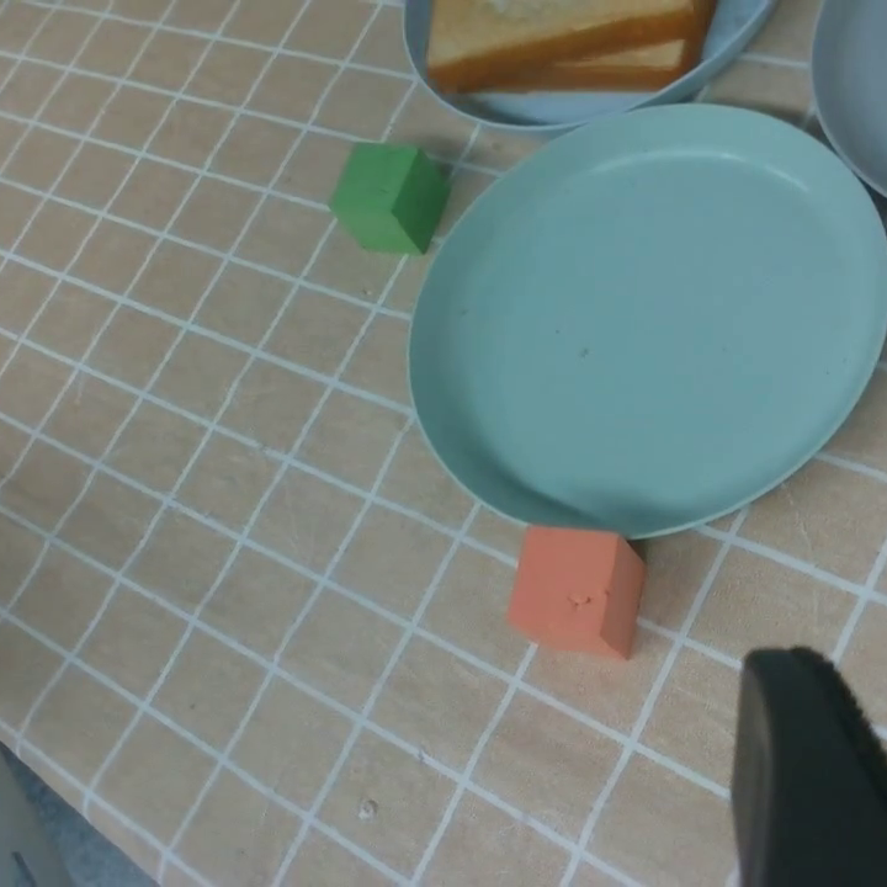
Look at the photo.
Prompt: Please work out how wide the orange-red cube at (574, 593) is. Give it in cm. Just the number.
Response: 4.5

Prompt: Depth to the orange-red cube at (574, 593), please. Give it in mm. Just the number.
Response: 375

